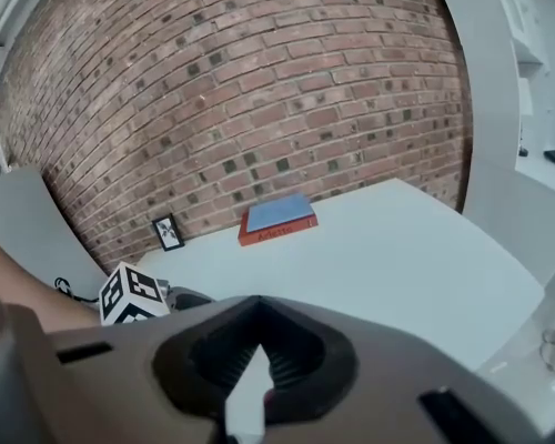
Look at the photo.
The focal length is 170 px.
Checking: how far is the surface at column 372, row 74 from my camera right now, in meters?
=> 0.426
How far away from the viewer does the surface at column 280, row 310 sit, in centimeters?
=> 8.9
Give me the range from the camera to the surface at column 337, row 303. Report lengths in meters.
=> 0.292
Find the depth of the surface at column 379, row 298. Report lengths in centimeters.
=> 27.1
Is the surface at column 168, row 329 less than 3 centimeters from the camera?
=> No.
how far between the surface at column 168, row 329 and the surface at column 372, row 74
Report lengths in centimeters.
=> 76.8
